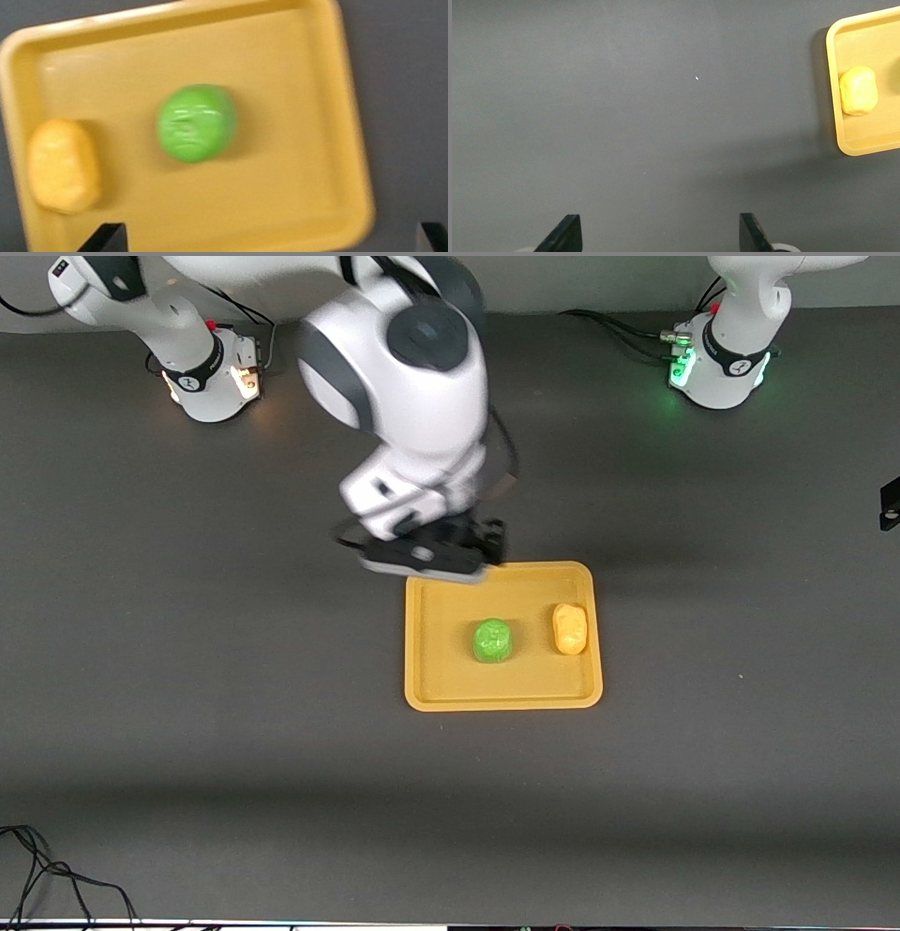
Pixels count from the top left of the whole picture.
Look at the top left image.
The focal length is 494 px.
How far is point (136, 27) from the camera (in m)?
0.487
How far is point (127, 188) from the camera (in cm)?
50.0
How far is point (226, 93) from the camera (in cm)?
50.2
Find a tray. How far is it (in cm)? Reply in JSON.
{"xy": [307, 142], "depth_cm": 50.3}
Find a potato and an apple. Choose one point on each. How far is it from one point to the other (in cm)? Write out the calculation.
Potato: at (64, 164), depth ≈ 45.3 cm
Apple: at (199, 124), depth ≈ 43.5 cm
Difference across the image ≈ 13.5 cm
Depth difference = 45.3 - 43.5 = 1.8 cm
Total distance = sqrt(difference across the image^2 + depth difference^2) = sqrt(13.5^2 + 1.8^2) = 13.6 cm
